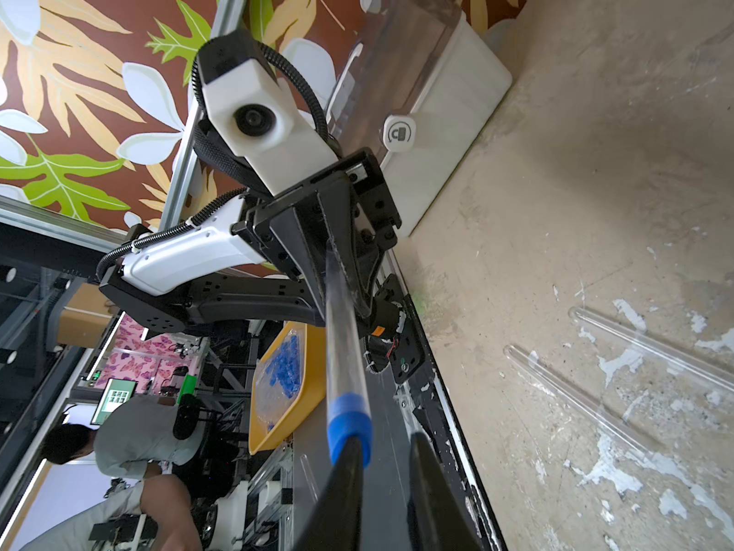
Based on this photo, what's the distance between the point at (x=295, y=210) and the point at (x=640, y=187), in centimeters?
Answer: Just about 32.3cm.
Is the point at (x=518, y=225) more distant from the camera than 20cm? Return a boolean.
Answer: True
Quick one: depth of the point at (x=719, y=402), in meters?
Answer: Maybe 0.204m.
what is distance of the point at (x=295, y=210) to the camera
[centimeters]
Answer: About 20.1cm from the camera.
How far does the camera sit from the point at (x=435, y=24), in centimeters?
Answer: The point at (x=435, y=24) sits about 42.2cm away.
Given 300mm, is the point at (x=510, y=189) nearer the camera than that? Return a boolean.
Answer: False
